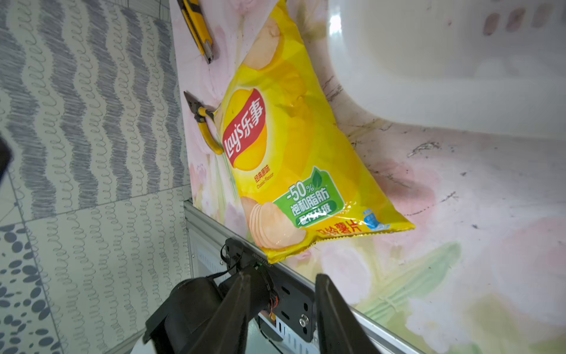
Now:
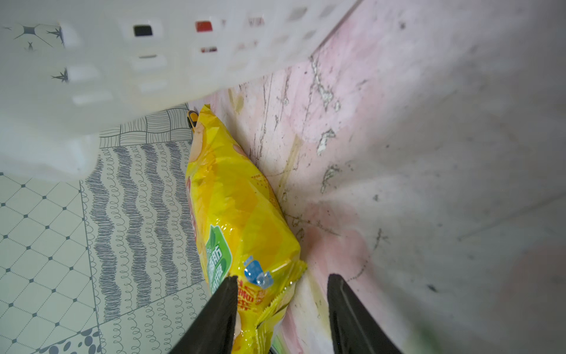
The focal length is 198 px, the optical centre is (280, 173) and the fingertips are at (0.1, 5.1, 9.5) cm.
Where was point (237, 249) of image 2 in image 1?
[352, 199]
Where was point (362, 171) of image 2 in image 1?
[461, 155]
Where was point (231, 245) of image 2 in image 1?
[344, 194]
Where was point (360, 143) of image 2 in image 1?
[472, 138]
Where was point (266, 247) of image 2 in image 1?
[372, 201]
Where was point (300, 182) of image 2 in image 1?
[384, 141]
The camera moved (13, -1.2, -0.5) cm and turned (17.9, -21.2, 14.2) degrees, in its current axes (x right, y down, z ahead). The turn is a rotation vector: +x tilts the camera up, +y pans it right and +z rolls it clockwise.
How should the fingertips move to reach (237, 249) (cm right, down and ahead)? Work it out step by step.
Same point in image 1: (352, 199)
Lens distortion: small
Without the rotation = (352, 199) rotated by (-17.9, 21.2, -14.2) degrees = (482, 246)
Parallax in x = 482 - 237 = 245 px
Pixels from centre = 482 - 280 = 202 px
Depth = (focal length · move right - pixels from centre · move ahead) / parallax = (198 · 13 - 202 · (-0.5)) / 245 = (2574 - (-101)) / 245 = 2675 / 245 = 10.9 cm
Right of the camera ≈ -2.4 cm
Down from the camera ≈ 3.9 cm
Offset = (right, down, depth) - fingertips = (-2.4, 3.9, 10.9) - (0.1, 5.1, 9.5) = (-2.5, -1.2, 1.4) cm
Between the fingers? no
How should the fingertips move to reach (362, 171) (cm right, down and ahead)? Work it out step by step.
Same point in image 1: (461, 155)
Lens distortion: small
Without the rotation = (461, 155) rotated by (-17.9, 21.2, -14.2) degrees = (657, 142)
Parallax in x = 657 - 362 = 295 px
Pixels from centre = 657 - 280 = 377 px
Depth = (focal length · move right - pixels from centre · move ahead) / parallax = (198 · 13 - 377 · (-0.5)) / 295 = (2574 - (-188.5)) / 295 = 2762.5 / 295 = 9.4 cm
Right of the camera = (x - centre x) · depth / focal length = (362 - 280) · 9.4 / 198 = 3.9 cm
Down from the camera = (y - centre y) · depth / focal length = (171 - 173) · 9.4 / 198 = -0.1 cm
Offset = (right, down, depth) - fingertips = (3.9, -0.1, 9.4) - (0.1, 5.1, 9.5) = (3.8, -5.2, -0.1) cm
Between the fingers? no
